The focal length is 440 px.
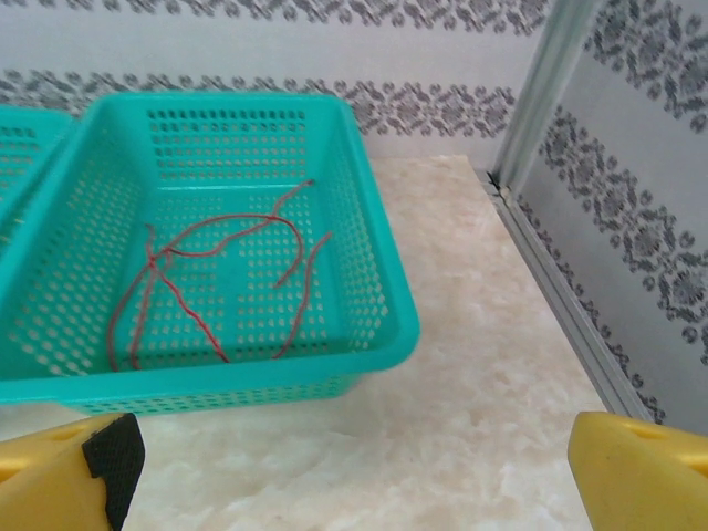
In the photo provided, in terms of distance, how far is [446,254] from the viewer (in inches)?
18.65

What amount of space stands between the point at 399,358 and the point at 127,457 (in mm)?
183

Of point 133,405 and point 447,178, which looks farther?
point 447,178

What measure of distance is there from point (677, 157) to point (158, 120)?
1.637ft

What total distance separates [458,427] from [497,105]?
1.387 ft

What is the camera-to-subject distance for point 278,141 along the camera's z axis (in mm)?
495

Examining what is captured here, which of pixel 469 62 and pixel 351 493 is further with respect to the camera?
pixel 469 62

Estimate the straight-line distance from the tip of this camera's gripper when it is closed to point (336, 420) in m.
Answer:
0.253

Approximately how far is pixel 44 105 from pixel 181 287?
295mm

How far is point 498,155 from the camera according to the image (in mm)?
620

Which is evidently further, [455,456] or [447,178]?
[447,178]

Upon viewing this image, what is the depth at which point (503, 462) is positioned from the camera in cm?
32.2

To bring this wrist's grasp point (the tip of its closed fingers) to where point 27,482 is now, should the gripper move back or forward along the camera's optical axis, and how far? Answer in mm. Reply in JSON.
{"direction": "back", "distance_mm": 29}

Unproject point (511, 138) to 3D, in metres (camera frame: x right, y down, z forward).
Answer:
(0.215, -0.180, 0.593)

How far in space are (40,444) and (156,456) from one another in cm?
26.1

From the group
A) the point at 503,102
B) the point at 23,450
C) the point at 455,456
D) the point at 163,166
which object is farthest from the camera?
the point at 503,102

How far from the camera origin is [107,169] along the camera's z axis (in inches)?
16.43

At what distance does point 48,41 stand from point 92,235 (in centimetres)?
24.2

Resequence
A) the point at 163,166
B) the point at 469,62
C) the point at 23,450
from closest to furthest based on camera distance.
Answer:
the point at 23,450 < the point at 163,166 < the point at 469,62

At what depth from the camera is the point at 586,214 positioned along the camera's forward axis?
0.489 metres

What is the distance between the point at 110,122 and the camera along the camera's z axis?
0.435m

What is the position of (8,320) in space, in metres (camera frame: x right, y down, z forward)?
(-0.208, 0.030, 0.259)

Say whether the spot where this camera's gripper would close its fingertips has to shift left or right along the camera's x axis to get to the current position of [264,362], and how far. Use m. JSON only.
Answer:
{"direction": "left", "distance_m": 0.051}

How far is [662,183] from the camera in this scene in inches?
15.37

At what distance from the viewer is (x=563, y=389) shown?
369mm

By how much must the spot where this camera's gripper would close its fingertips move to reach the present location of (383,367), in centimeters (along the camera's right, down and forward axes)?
(1.6, 2.1, 15.7)

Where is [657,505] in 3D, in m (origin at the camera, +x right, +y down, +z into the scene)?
(0.048, 0.037, 0.069)
